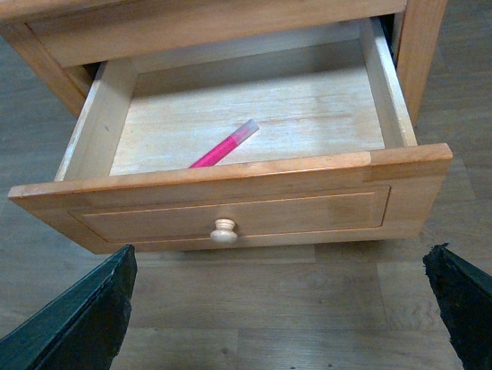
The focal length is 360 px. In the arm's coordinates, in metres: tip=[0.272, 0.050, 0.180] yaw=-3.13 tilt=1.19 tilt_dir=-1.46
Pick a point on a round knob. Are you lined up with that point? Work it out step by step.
Round knob: pixel (224, 236)
Where the gripper would land, going straight down: below the picture
Gap right in the picture ≈ -0.073 m
Gap up in the picture ≈ 0.107 m
Picture right, in the arm's axes = (cos(yaw), sin(yaw)) = (cos(-3.13), sin(-3.13)) = (-1.000, -0.012)
Picture up, in the arm's axes = (-sin(yaw), cos(yaw)) = (0.012, -1.000)
Move = gap right · picture right + gap up · picture up = -0.073 · (-1.000, -0.012) + 0.107 · (0.012, -1.000) = (0.074, -0.106) m
Goal = tip + move = (0.272, 0.050) + (0.074, -0.106) = (0.346, -0.056) m
Length of the move = √(0.074² + (-0.106)²) = 0.129 m
Lined up (within 0.02 m)? 0.129 ≥ 0.02, so no
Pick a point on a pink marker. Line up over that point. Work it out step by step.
Pink marker: pixel (250, 128)
Where the gripper would land, going straight down: below the picture
Gap right in the picture ≈ -0.056 m
Gap up in the picture ≈ 0.265 m
Picture right, in the arm's axes = (cos(yaw), sin(yaw)) = (cos(-3.13), sin(-3.13)) = (-1.000, -0.012)
Picture up, in the arm's axes = (-sin(yaw), cos(yaw)) = (0.012, -1.000)
Move = gap right · picture right + gap up · picture up = -0.056 · (-1.000, -0.012) + 0.265 · (0.012, -1.000) = (0.059, -0.264) m
Goal = tip + move = (0.272, 0.050) + (0.059, -0.264) = (0.331, -0.214) m
Length of the move = √(0.059² + (-0.264)²) = 0.271 m
Lined up to begin with (within 0.02 m)? 0.271 ≥ 0.02, so no
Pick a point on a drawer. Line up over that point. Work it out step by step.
Drawer: pixel (333, 168)
Where the gripper would land, going straight down: below the picture
Gap right in the picture ≈ 0.027 m
Gap up in the picture ≈ 0.117 m
Picture right, in the arm's axes = (cos(yaw), sin(yaw)) = (cos(-3.13), sin(-3.13)) = (-1.000, -0.012)
Picture up, in the arm's axes = (-sin(yaw), cos(yaw)) = (0.012, -1.000)
Move = gap right · picture right + gap up · picture up = 0.027 · (-1.000, -0.012) + 0.117 · (0.012, -1.000) = (-0.026, -0.117) m
Goal = tip + move = (0.272, 0.050) + (-0.026, -0.117) = (0.246, -0.067) m
Length of the move = √((-0.026)² + (-0.117)²) = 0.120 m
Lined up to begin with (within 0.02 m)? 0.120 ≥ 0.02, so no
